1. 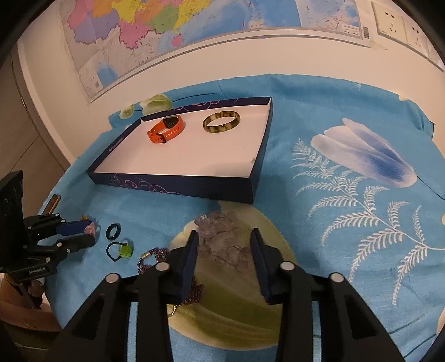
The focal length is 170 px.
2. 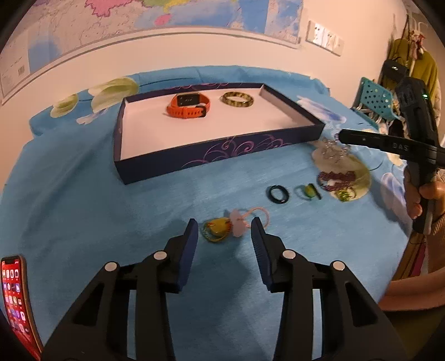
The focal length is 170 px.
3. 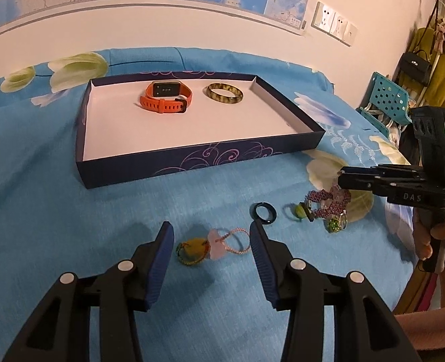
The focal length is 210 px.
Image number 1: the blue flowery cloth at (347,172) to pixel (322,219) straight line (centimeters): 7
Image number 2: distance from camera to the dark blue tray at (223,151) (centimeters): 18
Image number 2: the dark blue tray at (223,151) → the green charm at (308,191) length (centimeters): 10
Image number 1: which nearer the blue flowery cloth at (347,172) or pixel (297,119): blue flowery cloth at (347,172)
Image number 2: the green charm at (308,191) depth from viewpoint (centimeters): 17
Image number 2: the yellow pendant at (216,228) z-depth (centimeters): 13
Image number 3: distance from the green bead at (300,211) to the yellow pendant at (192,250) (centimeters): 11
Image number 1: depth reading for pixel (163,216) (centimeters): 17
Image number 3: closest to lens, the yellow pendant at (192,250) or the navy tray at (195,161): yellow pendant
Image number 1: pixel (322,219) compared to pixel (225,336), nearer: pixel (225,336)
